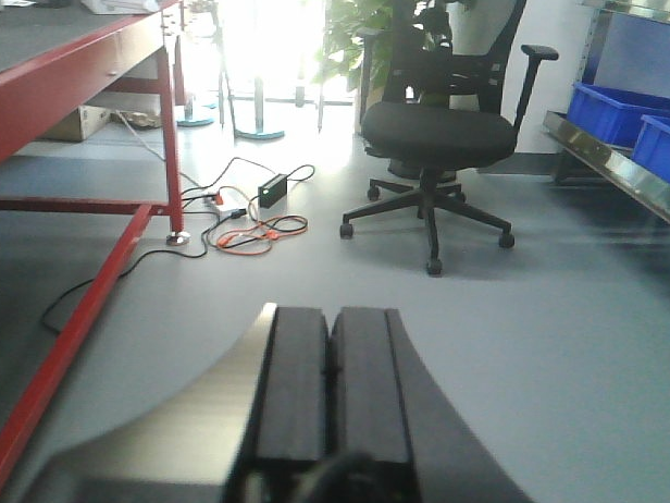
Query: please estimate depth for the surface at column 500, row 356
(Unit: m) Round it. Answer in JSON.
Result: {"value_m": 1.44}
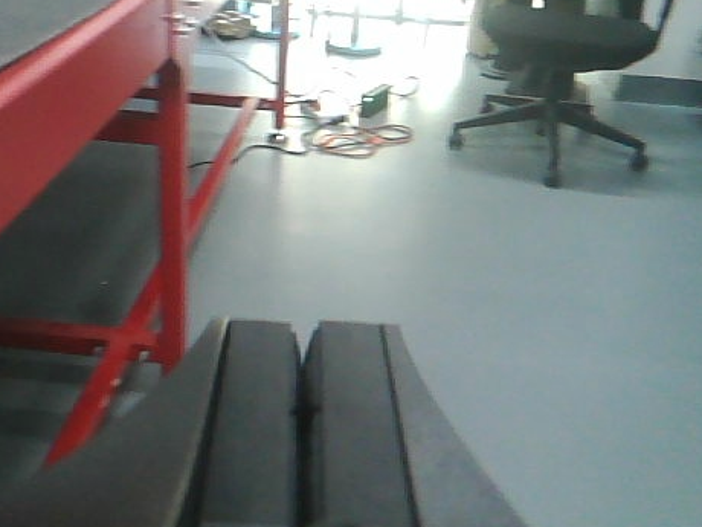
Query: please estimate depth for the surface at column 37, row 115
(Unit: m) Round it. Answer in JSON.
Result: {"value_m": 0.55}
